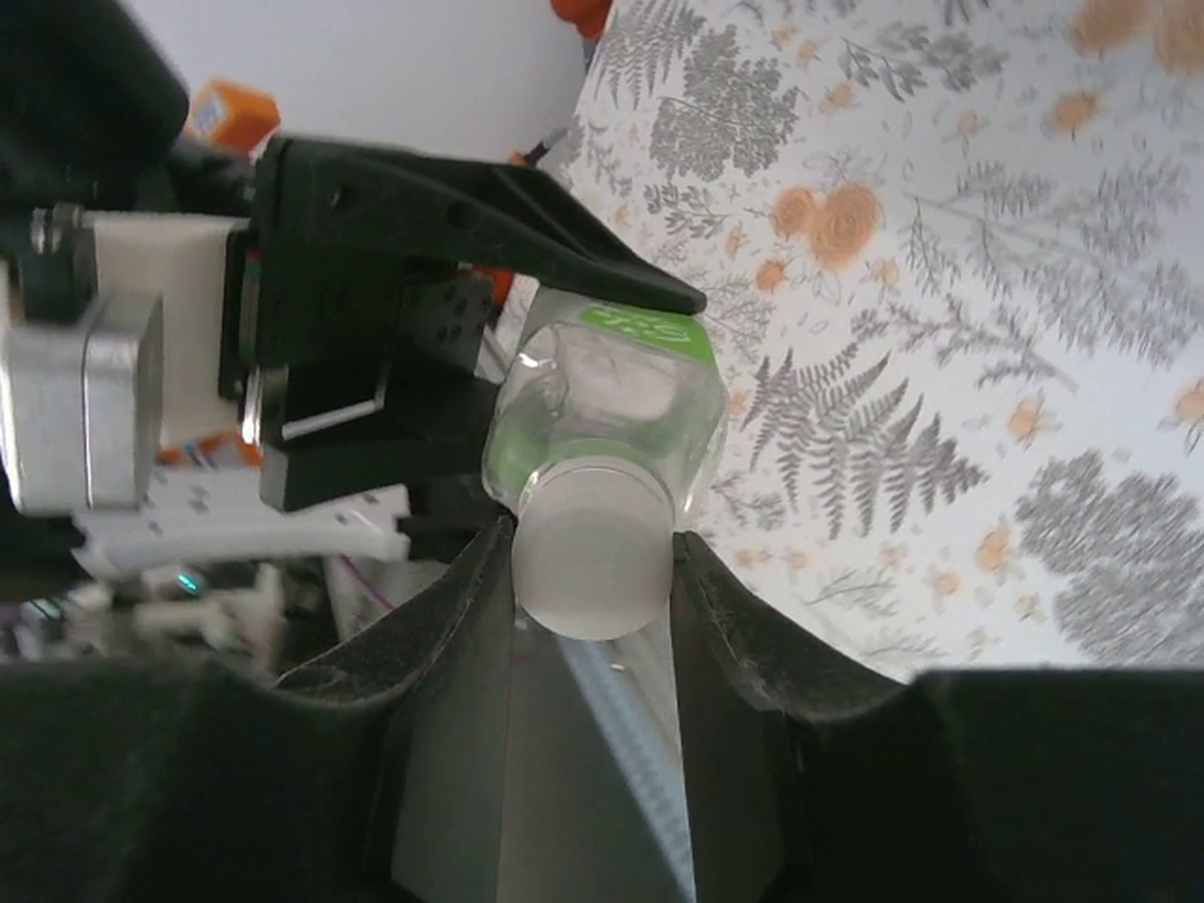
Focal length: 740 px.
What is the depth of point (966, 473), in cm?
33.8
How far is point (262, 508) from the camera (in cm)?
47.7
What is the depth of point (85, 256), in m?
0.152
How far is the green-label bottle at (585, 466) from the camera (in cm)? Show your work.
Actual span ≈ 5.6 cm
Edge pixels: (488, 442), (701, 495)
Apparent span = √((701 - 488)² + (495 - 442)²) = 219 px
Distance from the camera = focal length · actual span / apparent span = 740 · 5.6 / 219 = 18.9 cm
